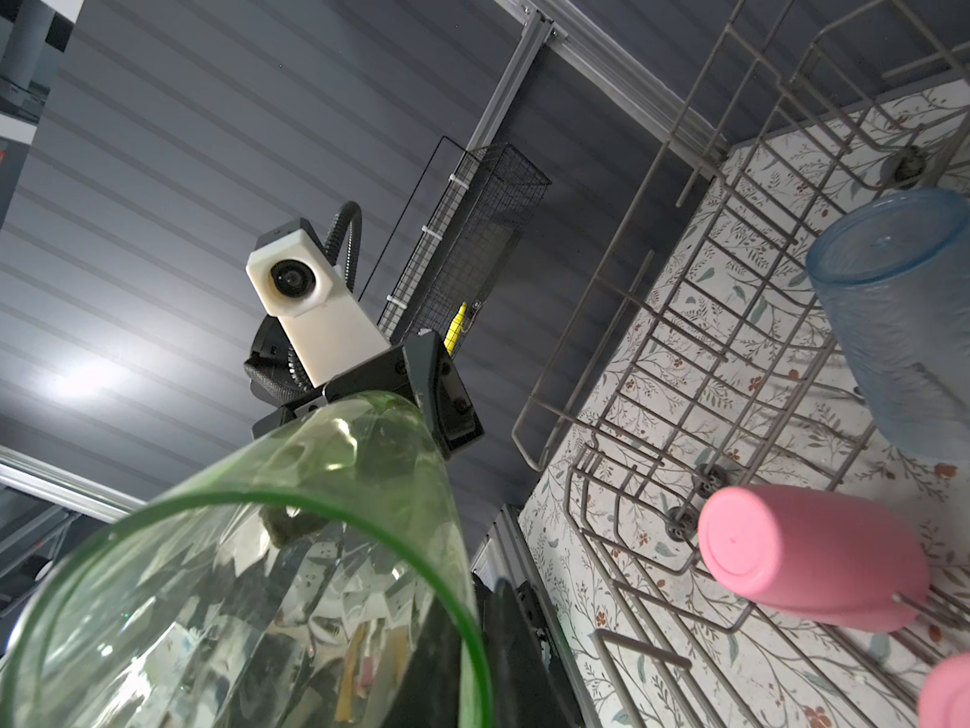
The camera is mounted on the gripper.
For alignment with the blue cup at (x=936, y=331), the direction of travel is right.
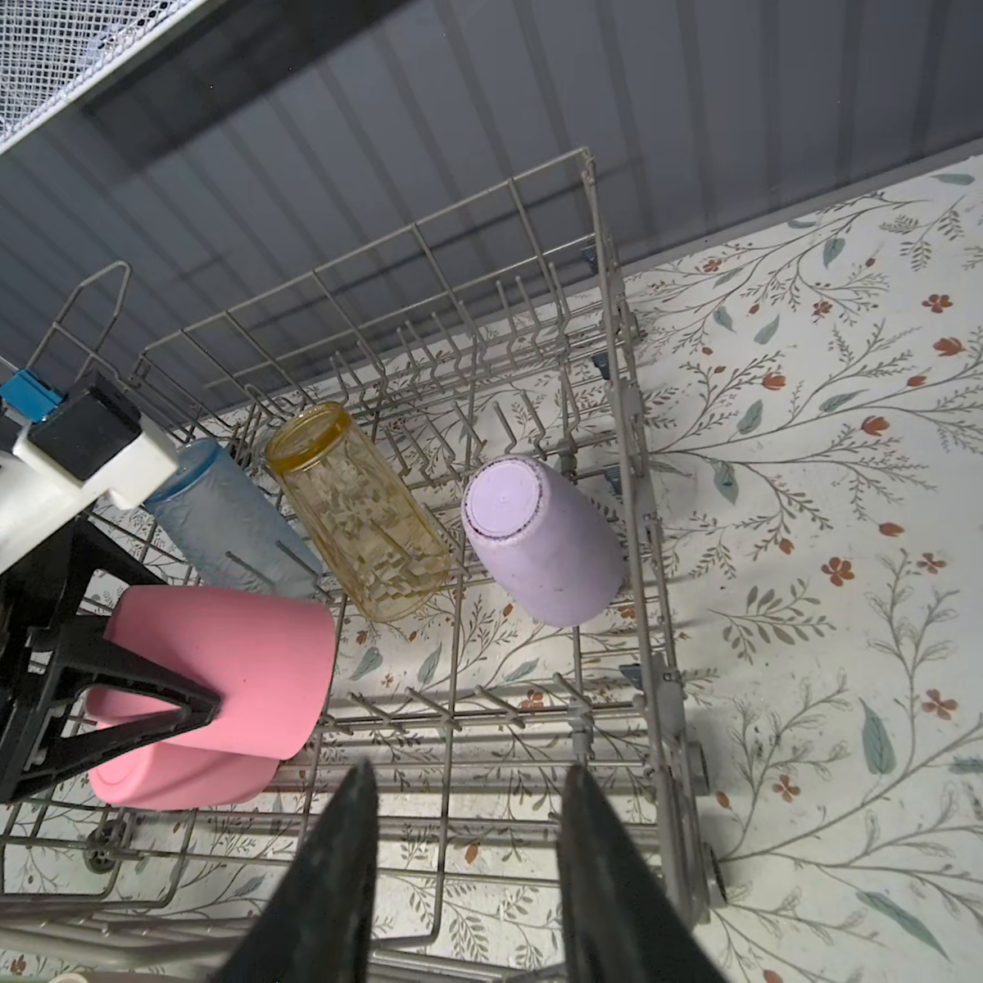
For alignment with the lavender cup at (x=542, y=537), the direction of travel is right.
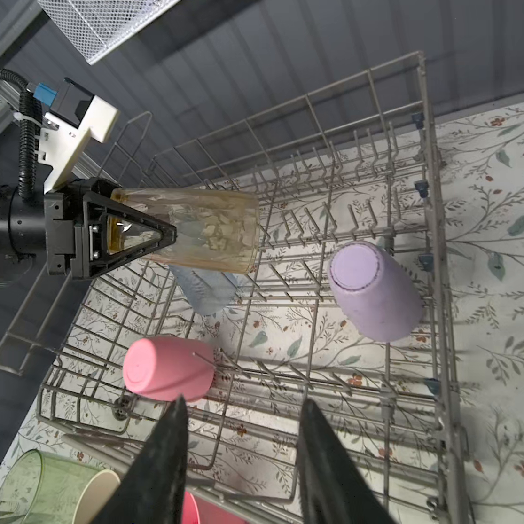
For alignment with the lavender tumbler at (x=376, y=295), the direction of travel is right.
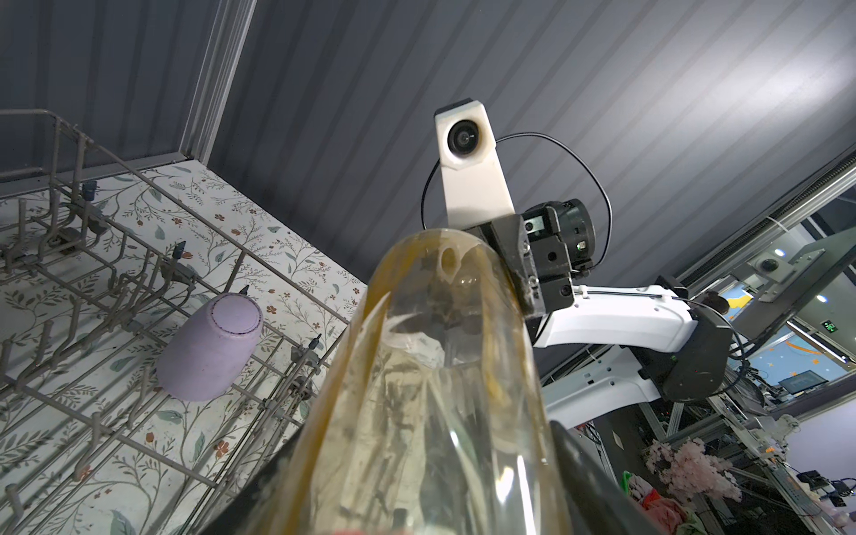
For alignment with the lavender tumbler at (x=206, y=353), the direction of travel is left.
